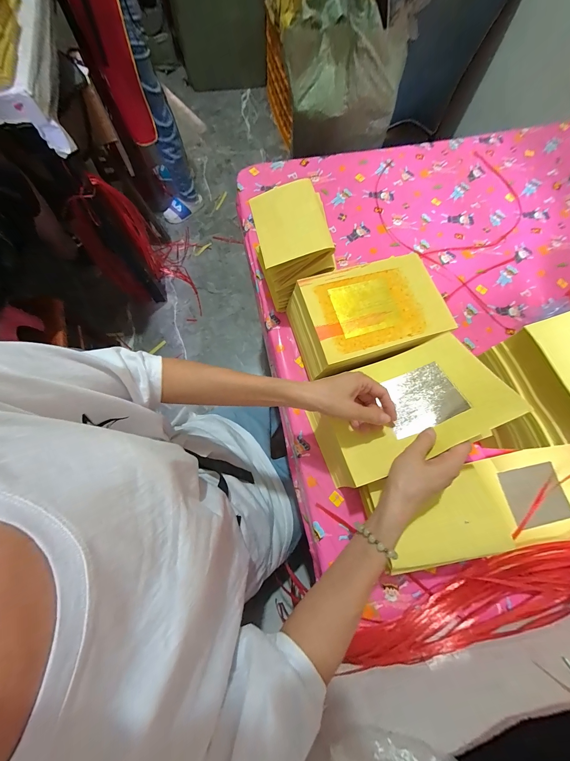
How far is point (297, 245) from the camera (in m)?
0.445
